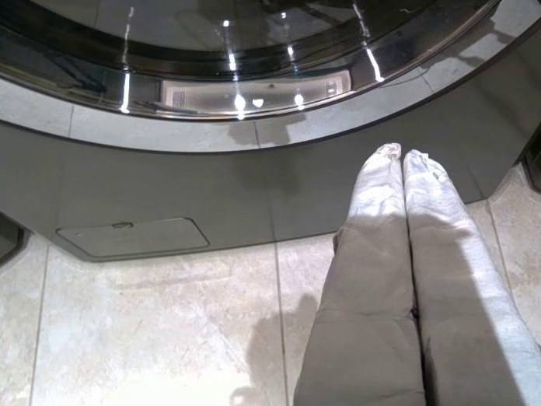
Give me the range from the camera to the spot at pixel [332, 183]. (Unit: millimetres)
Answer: 600 millimetres
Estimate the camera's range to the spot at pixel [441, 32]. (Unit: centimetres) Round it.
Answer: 38 centimetres
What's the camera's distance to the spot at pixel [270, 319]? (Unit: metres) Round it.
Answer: 0.73 metres
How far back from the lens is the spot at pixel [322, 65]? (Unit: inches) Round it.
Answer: 16 inches
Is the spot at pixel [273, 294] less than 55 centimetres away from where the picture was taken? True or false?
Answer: false
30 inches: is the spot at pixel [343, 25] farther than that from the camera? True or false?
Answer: false
